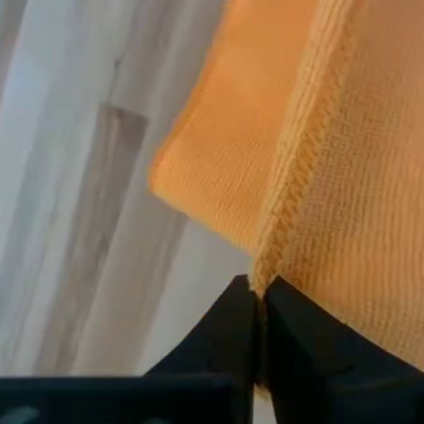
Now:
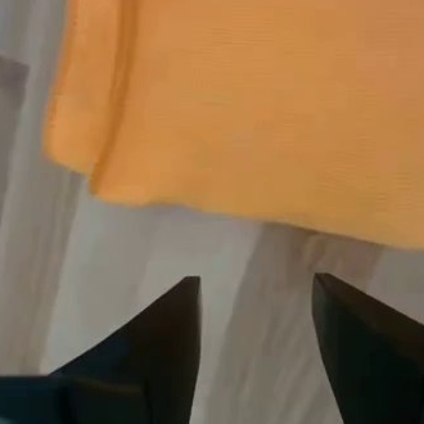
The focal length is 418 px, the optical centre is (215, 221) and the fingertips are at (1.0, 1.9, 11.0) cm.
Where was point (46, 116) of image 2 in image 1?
[155, 159]
